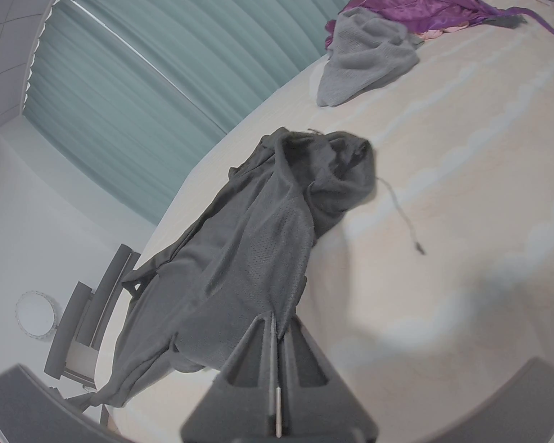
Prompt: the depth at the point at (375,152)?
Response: Its depth is about 147 millimetres.

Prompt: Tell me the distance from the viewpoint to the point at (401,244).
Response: 94 millimetres or so.

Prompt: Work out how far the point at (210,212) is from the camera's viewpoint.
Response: Approximately 315 millimetres.

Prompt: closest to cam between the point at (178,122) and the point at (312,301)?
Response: The closer one is the point at (312,301).

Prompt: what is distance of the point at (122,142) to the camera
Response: The depth is 1433 millimetres.

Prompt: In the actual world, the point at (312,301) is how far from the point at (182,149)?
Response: I'd say 1858 millimetres.

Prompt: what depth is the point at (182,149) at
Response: It's about 1565 millimetres away.

